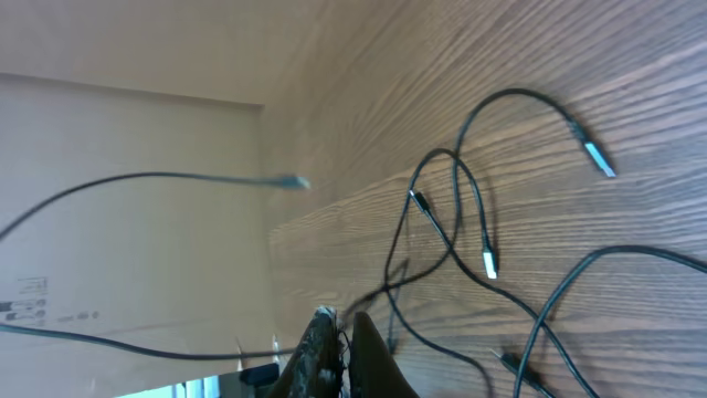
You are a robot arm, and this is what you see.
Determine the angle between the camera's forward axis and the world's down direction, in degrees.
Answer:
62°
